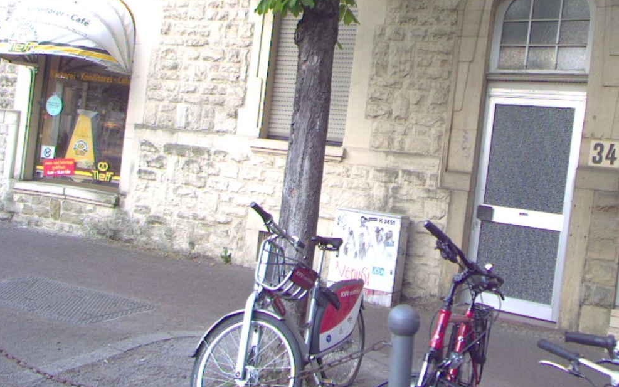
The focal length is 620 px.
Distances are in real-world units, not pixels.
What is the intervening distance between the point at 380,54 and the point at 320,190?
3.77 m

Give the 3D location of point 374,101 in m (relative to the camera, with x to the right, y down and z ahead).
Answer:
(0.78, -1.06, 7.37)

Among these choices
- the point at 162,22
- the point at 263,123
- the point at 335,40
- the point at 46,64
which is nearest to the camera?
the point at 335,40

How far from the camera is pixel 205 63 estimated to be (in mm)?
8516

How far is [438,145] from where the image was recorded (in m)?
7.01

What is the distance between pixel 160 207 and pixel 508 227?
4700 mm

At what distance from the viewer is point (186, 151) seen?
8.52m

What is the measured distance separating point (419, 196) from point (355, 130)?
1.13 metres

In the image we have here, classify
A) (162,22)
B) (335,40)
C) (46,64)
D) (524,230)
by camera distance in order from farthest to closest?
(46,64), (162,22), (524,230), (335,40)

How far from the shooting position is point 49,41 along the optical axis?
814 cm

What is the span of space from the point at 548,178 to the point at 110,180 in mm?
6149

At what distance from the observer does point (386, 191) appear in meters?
7.25

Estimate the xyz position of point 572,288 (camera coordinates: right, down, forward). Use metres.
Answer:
(2.68, 0.93, 6.17)

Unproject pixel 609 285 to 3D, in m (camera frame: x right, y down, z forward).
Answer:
(2.98, 0.88, 5.99)

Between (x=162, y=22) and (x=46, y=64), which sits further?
(x=46, y=64)

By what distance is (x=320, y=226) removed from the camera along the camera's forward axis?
412 centimetres

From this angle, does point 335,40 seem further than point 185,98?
No

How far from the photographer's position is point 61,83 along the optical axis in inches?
452

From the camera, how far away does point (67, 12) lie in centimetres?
829

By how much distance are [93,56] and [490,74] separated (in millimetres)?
5129

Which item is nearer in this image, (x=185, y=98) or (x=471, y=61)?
(x=471, y=61)

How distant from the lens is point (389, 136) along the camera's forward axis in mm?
7307

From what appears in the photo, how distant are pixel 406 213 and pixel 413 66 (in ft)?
5.46
